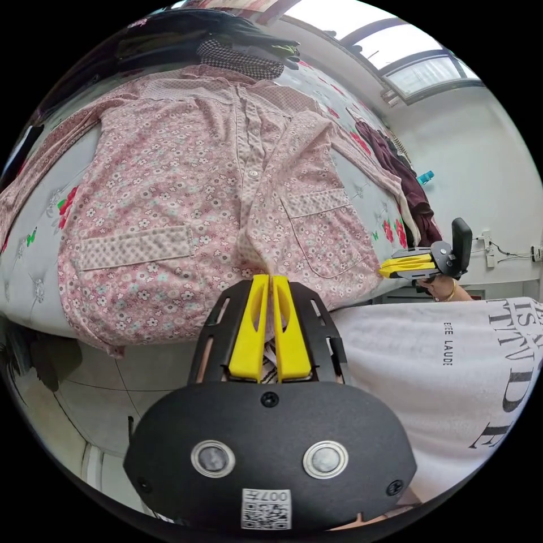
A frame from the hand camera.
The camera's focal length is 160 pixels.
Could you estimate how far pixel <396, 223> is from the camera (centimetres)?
46.7
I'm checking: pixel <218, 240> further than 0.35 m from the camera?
no
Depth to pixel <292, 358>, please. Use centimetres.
6.6
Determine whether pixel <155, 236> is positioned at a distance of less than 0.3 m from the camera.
yes
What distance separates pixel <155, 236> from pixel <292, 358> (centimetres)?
17.6
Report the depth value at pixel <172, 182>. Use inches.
6.1
